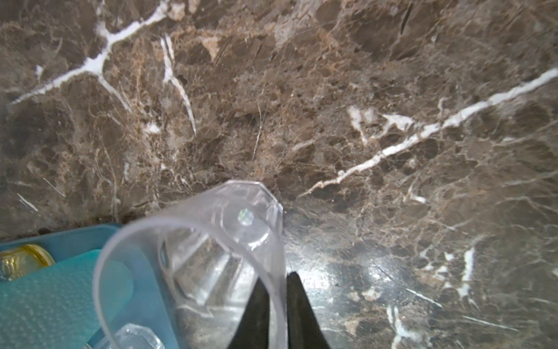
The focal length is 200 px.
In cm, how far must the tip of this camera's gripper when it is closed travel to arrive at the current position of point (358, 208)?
8.9

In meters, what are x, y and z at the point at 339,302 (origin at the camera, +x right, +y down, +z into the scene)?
(0.052, 0.105, 0.169)

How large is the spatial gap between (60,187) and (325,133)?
0.258m

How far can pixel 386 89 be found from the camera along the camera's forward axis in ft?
0.438

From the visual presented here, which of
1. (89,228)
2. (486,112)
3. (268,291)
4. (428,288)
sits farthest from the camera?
(89,228)

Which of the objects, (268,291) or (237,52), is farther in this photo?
(237,52)

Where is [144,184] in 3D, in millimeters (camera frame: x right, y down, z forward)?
(-122, 10, 177)

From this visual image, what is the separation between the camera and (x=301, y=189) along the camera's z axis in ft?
0.511

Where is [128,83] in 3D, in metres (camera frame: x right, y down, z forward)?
(-0.124, -0.069, 0.161)

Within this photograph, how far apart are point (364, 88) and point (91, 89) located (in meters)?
0.222

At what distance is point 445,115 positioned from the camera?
13.1 cm

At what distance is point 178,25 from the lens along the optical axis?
0.480 feet

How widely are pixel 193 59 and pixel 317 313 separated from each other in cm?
22.4

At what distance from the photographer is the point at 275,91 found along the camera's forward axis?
0.475ft

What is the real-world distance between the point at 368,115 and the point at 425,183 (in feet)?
0.202

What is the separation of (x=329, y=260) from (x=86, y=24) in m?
0.267

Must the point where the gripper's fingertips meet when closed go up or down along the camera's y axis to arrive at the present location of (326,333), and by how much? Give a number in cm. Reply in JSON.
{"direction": "down", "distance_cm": 8.6}

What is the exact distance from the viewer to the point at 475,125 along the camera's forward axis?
12.9 cm

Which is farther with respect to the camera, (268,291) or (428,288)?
(428,288)

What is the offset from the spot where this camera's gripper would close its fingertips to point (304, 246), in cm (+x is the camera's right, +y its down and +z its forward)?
(2.3, 0.8, 7.0)

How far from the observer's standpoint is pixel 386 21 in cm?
12.6

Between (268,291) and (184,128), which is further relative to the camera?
(184,128)

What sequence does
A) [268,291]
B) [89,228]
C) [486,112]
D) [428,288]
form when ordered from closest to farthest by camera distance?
[268,291]
[486,112]
[428,288]
[89,228]

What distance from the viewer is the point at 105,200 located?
187mm

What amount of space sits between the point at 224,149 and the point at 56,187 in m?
0.182

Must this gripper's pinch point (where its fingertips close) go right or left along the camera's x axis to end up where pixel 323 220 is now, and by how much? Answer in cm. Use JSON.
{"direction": "right", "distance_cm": 3.7}

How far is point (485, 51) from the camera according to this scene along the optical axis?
0.398 ft
